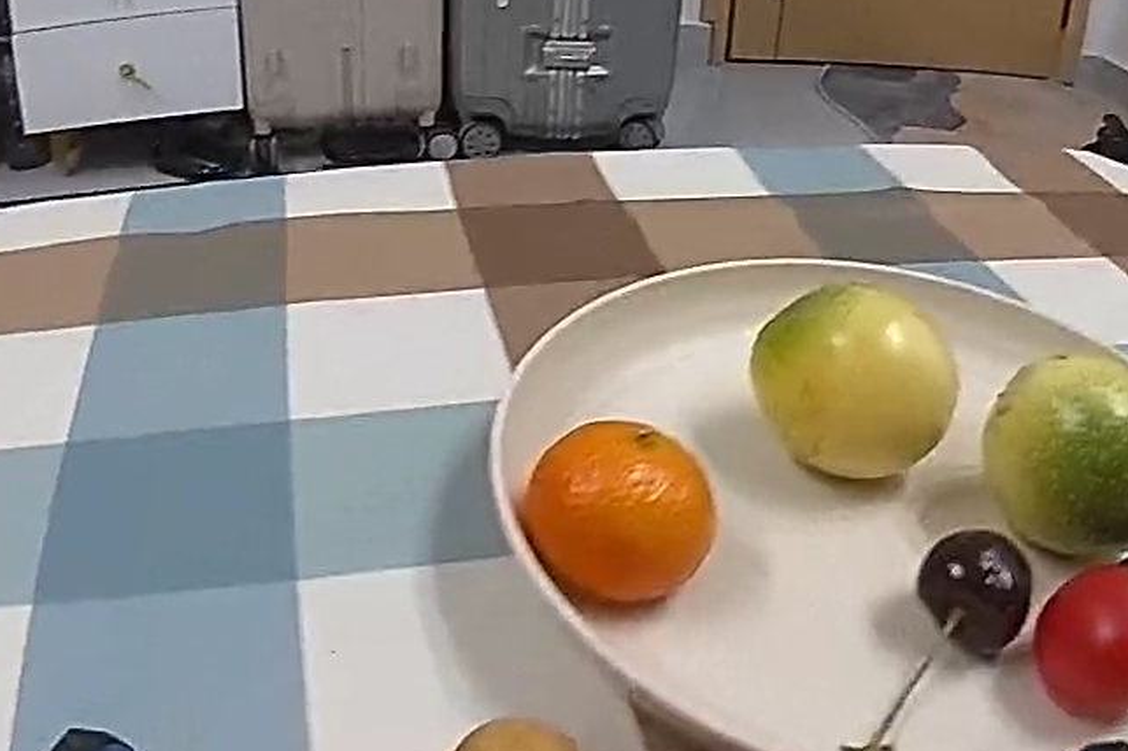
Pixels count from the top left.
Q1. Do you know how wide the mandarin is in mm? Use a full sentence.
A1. The mandarin measures 46 millimetres across.

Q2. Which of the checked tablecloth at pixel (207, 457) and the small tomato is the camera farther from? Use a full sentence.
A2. Of the checked tablecloth and the small tomato, the more distant from the viewpoint is the checked tablecloth.

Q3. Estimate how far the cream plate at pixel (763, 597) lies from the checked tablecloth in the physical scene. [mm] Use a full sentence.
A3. The distance from the checked tablecloth to the cream plate is 170 millimetres.

